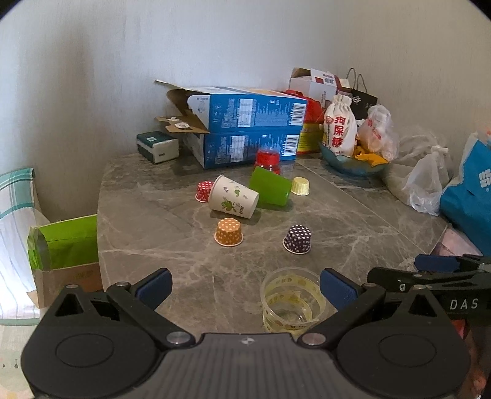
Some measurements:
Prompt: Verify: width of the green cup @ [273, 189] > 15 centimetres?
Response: No

